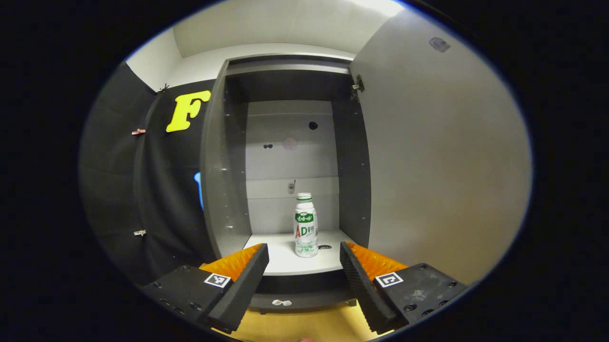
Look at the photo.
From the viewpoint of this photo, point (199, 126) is 70.1 centimeters away.
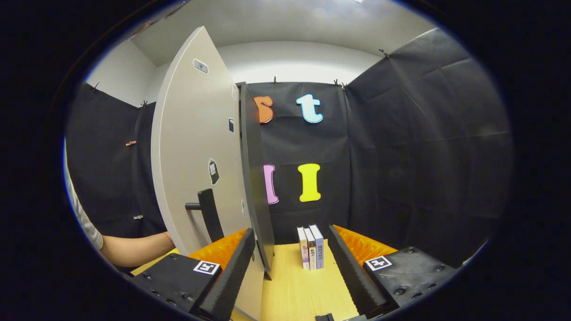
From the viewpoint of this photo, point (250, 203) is 44.6 centimeters away.
